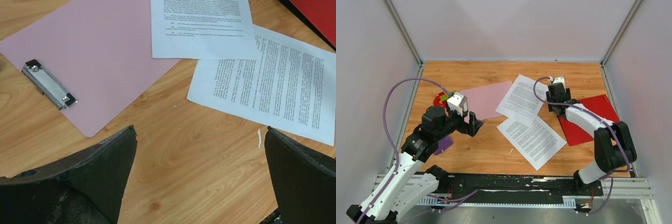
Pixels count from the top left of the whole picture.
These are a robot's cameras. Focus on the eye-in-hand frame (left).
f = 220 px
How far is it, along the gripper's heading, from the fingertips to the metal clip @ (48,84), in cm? 16.6 cm or so.
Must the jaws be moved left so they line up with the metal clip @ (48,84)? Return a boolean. true
